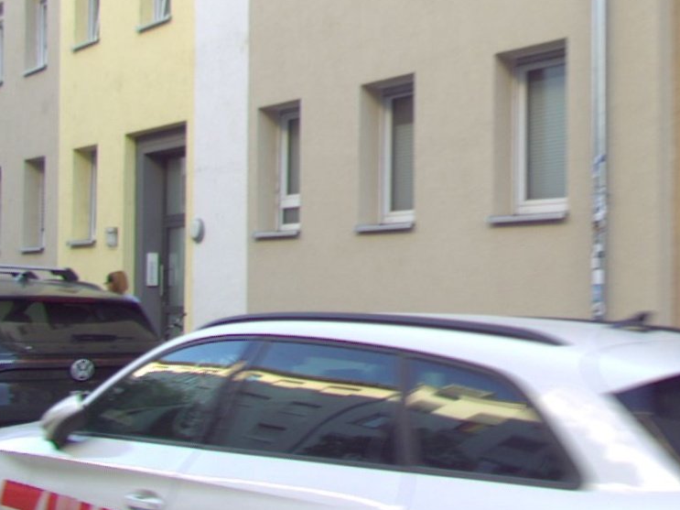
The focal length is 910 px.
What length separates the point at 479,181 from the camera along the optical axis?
25.8 ft

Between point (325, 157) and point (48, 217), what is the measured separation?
688 cm

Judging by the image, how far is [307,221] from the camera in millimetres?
9780

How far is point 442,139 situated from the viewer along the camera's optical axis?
27.0 feet

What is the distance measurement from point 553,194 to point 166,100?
20.2ft

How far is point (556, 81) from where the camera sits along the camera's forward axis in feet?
25.2

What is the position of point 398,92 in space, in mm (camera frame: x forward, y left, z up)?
(9124, -602, 1566)

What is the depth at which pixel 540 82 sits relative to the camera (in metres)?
7.96

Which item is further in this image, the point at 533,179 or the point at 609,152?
the point at 533,179

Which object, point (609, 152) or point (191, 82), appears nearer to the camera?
point (609, 152)

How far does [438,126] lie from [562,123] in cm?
117

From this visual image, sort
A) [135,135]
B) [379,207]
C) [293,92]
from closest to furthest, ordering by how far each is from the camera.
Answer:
1. [379,207]
2. [293,92]
3. [135,135]

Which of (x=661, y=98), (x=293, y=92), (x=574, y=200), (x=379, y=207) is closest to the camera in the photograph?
(x=661, y=98)

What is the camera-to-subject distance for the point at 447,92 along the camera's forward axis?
8.16 meters

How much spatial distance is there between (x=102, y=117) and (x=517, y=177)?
7.57m

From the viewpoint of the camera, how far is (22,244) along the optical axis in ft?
51.7

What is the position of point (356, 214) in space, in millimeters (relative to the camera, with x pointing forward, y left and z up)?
(9136, -187, 386)

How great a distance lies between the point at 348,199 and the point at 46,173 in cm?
739

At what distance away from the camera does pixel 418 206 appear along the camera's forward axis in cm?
903

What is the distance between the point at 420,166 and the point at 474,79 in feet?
3.14

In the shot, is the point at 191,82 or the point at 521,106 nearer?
the point at 521,106

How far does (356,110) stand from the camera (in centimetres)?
919

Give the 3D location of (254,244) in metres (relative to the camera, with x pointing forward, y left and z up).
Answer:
(10.54, 0.90, 0.12)
